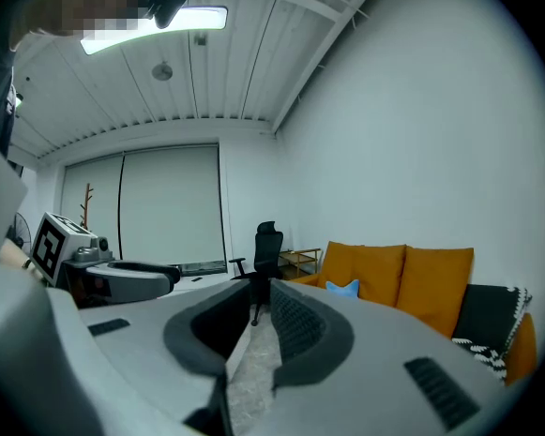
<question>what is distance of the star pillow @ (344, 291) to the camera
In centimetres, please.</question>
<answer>About 85.8 cm.</answer>
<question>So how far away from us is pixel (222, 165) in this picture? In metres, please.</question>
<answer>Roughly 1.975 m from the viewpoint.</answer>
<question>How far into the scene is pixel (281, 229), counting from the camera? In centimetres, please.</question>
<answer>I'd estimate 216.7 cm.</answer>
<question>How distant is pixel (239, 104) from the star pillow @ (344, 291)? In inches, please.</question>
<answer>It's about 100.0 in.</answer>
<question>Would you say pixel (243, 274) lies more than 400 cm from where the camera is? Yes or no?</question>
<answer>No</answer>
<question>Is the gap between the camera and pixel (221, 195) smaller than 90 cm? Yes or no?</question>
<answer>No</answer>
